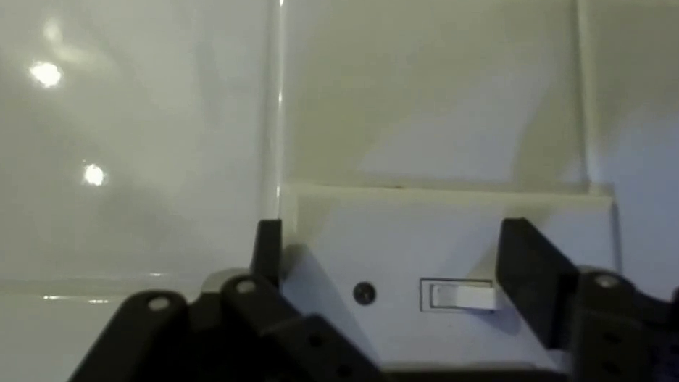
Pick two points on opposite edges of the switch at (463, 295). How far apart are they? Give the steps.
True size ≈ 2.4 cm
Endpoints: (420, 295), (496, 295)
Size in pixels = 496 - 420 = 76 px
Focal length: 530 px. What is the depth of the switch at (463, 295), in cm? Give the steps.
Distance = focal length × true size / size in pixels = 530 × 2.4 / 76 = 16.7 cm
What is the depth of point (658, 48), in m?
0.195
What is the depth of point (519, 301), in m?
0.152
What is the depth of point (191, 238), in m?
0.175
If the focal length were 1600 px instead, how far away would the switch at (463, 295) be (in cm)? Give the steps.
Distance = focal length × true size / size in pixels = 1600 × 2.4 / 76 = 50.5 cm
